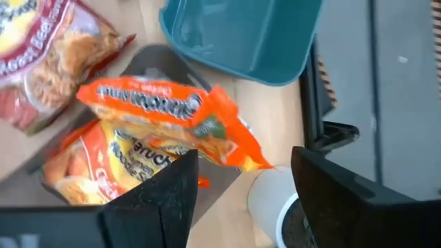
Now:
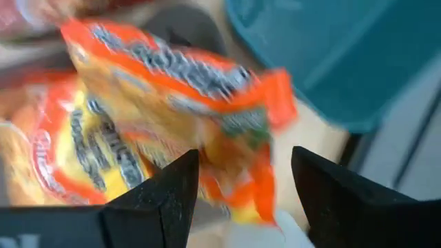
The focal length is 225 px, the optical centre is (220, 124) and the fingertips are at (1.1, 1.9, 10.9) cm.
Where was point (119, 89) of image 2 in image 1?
[131, 124]
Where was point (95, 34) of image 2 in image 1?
[101, 91]
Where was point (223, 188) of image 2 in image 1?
[221, 159]
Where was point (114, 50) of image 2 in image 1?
[118, 101]
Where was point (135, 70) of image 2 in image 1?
[136, 112]
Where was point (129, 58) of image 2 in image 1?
[130, 105]
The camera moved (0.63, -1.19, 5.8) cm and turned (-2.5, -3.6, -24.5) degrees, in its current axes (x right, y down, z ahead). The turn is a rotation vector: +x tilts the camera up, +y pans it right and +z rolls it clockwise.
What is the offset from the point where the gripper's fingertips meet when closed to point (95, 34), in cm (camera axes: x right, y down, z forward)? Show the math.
Same point in image 1: (101, 91)
Lens distortion: small
Corrected for the turn = (101, 91) rotated by (2.5, 3.6, 24.5) degrees = (143, 39)
Shift in x = 143 − 95 = 48 px
Pixels from centre = 143 − 220 = -77 px
Depth = (focal length × move right − pixels from centre × move ahead) / shift = (225 × 0.63 − (-77) × 5.8) / 48 = (141.75 − (-446.6)) / 48 = 588.35 / 48 = 12.3 cm
Right of the camera = (x − centre x) × depth / focal length = (95 − 220) × 12.3 / 225 = -6.8 cm
Down from the camera = (y − centre y) × depth / focal length = (34 − 124) × 12.3 / 225 = -4.9 cm
From the fingertips = (right, down, depth) − fingertips = (-6.8, -4.9, 12.3) − (1.1, 1.9, 10.9) = (-7.9, -6.8, 1.4) cm
Between the fingers? no
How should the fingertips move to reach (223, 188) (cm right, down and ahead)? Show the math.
Same point in image 1: (221, 159)
Lens distortion: small
Corrected for the turn = (221, 159) rotated by (2.5, 3.6, 24.5) degrees = (222, 150)
Shift in y = 150 − 188 = -38 px
Pixels from centre = 150 − 124 = 26 px
Depth = (focal length × move down − pixels from centre × move ahead) / shift = (225 × (-1.19) − 26 × 5.8) / (-38) = (-267.75 − 150.8) / (-38) = -418.55 / (-38) = 11.0 cm
Right of the camera = (x − centre x) × depth / focal length = (223 − 220) × 11.0 / 225 = 0.1 cm
Down from the camera = (y − centre y) × depth / focal length = (188 − 124) × 11.0 / 225 = 3.1 cm
From the fingertips = (right, down, depth) − fingertips = (0.1, 3.1, 11.0) − (1.1, 1.9, 10.9) = (-1.0, 1.2, 0.1) cm
Between the fingers? maybe
